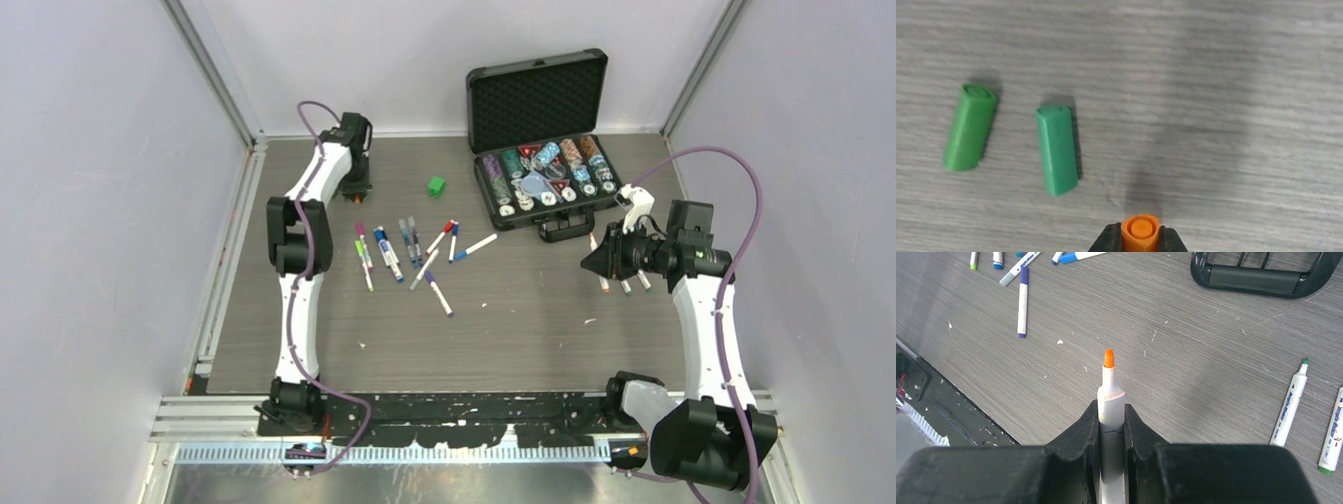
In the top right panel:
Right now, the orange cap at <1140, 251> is 0.02 m from the gripper tips.
